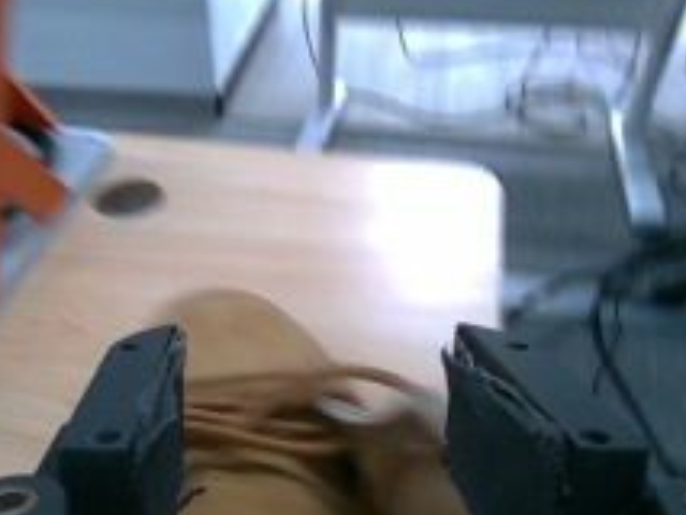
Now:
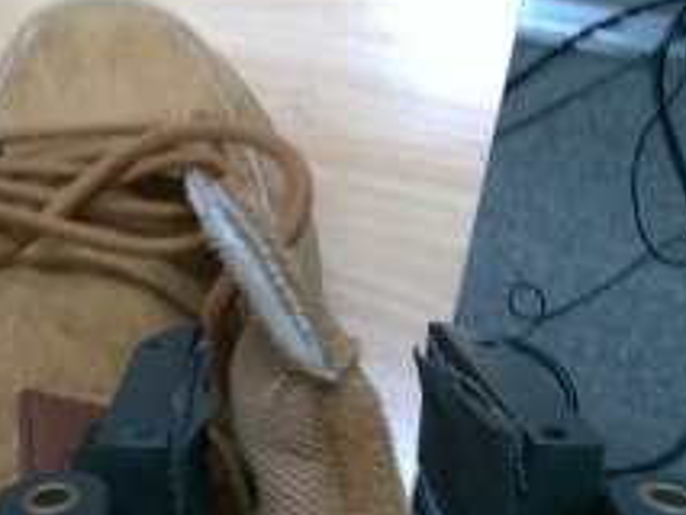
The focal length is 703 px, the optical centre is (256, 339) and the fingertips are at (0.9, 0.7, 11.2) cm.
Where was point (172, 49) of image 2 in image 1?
[275, 323]
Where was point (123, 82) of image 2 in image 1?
[247, 345]
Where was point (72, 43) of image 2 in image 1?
[205, 322]
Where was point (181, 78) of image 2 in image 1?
[286, 341]
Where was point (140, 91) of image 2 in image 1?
[260, 350]
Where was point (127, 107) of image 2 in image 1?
[254, 361]
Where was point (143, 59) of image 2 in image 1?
[257, 330]
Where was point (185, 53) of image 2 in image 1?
[284, 325]
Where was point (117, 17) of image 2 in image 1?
[234, 304]
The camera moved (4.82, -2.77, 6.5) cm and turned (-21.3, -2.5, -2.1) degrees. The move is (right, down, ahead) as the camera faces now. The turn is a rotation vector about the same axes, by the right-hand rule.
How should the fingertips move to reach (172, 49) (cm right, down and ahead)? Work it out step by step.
Same point in image 1: (275, 323)
Lens distortion: small
With the camera's turn undone = (275, 323) rotated by (21.3, 2.5, 2.1) degrees = (315, 47)
Shift in x = 315 - 172 = 143 px
Pixels from centre = 315 - 256 = 59 px
Depth = (focal length * move right - pixels from centre * move ahead) / shift = (703 * 4.82 - 59 * 6.5) / 143 = (3388.46 - 383.5) / 143 = 3004.96 / 143 = 21.0 cm
Right of the camera = (x - centre x) * depth / focal length = (172 - 256) * 21.0 / 703 = -2.5 cm
Down from the camera = (y - centre y) * depth / focal length = (49 - 339) * 21.0 / 703 = -8.7 cm
From the fingertips = (right, down, depth) - fingertips = (-2.5, -8.7, 21.0) - (0.9, 0.7, 11.2) = (-3.4, -9.4, 9.8) cm
Between the fingers? no
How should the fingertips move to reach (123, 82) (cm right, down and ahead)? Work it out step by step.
Same point in image 1: (247, 345)
Lens distortion: small
With the camera's turn undone = (247, 345) rotated by (21.3, 2.5, 2.1) degrees = (283, 72)
Shift in x = 283 - 123 = 160 px
Pixels from centre = 283 - 256 = 27 px
Depth = (focal length * move right - pixels from centre * move ahead) / shift = (703 * 4.82 - 27 * 6.5) / 160 = (3388.46 - 175.5) / 160 = 3212.96 / 160 = 20.1 cm
Right of the camera = (x - centre x) * depth / focal length = (123 - 256) * 20.1 / 703 = -3.8 cm
Down from the camera = (y - centre y) * depth / focal length = (82 - 339) * 20.1 / 703 = -7.3 cm
From the fingertips = (right, down, depth) - fingertips = (-3.8, -7.3, 20.1) - (0.9, 0.7, 11.2) = (-4.7, -8.0, 8.9) cm
Between the fingers? no
